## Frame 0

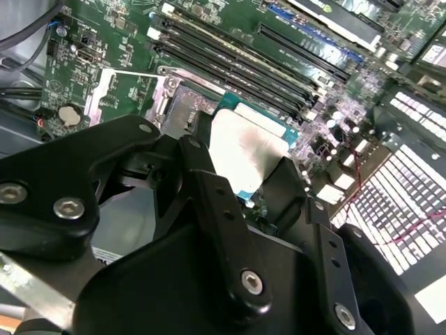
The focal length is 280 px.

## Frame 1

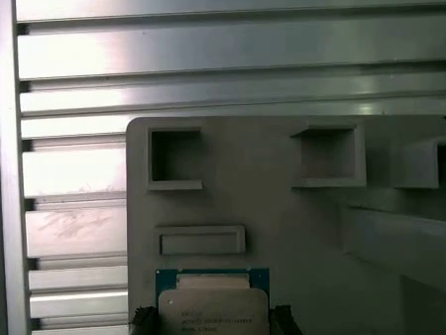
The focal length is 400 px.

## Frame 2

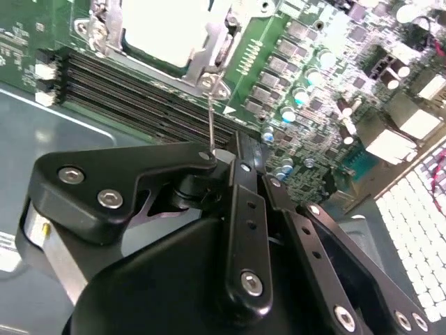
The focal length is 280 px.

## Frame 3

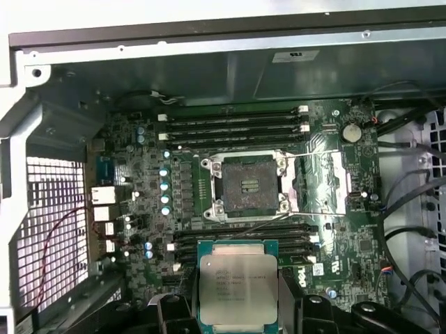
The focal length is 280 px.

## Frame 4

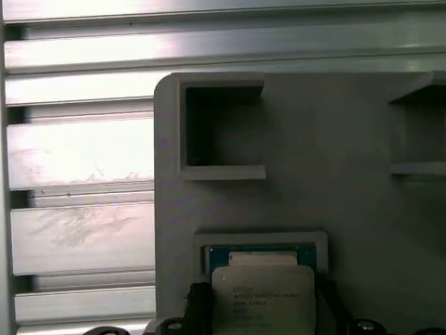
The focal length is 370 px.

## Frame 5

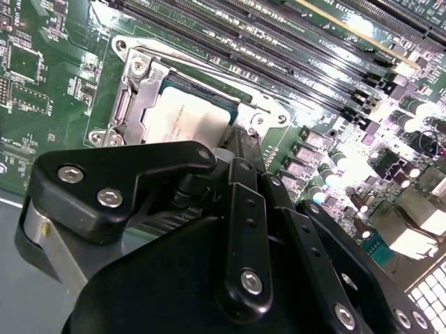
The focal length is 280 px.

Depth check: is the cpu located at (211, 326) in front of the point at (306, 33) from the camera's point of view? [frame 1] Yes
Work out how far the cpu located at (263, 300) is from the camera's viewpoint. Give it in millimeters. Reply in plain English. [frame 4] I'd say 150 mm.
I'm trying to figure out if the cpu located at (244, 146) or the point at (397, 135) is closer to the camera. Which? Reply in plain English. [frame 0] The cpu located at (244, 146), it seems.
